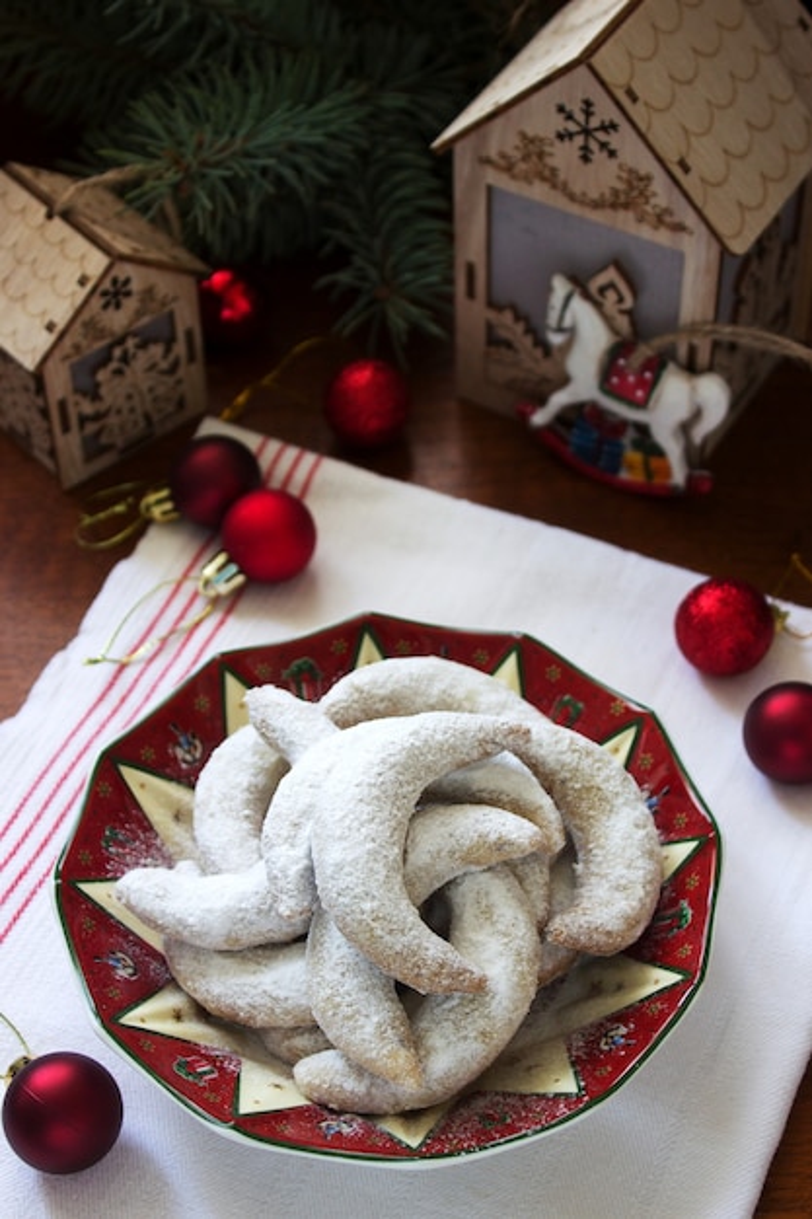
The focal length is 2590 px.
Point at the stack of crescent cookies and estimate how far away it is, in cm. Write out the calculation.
Position in the image: (398, 879)
Endpoints: (168, 957), (639, 793)
Span in pixels = √((639 - 168)² + (957 - 793)²) = 499 px
True span ≈ 15.1 cm
Depth = focal length × true span / span in pixels = 2590 × 15.1 / 499 = 78.4 cm
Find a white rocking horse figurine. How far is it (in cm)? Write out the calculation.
Position in the image: (629, 382)
Endpoints: (546, 324), (705, 437)
Span in pixels = √((705 - 546)² + (437 - 324)²) = 195 px
True span ≈ 7.3 cm
Depth = focal length × true span / span in pixels = 2590 × 7.3 / 195 = 97.0 cm
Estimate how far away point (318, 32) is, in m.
1.02
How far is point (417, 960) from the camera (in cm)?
75.4
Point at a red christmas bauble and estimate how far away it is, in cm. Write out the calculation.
Position in the image: (725, 626)
Endpoints: (684, 655), (766, 598)
Span in pixels = √((766 - 684)² + (655 - 598)²) = 100 px
True span ≈ 3.5 cm
Depth = focal length × true span / span in pixels = 2590 × 3.5 / 100 = 90.7 cm
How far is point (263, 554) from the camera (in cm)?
95.8
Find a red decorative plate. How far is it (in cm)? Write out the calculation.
Position in the image: (232, 1058)
Endpoints: (57, 883), (705, 935)
Span in pixels = √((705 - 57)² + (935 - 883)²) = 650 px
True span ≈ 20.2 cm
Depth = focal length × true span / span in pixels = 2590 × 20.2 / 650 = 80.5 cm
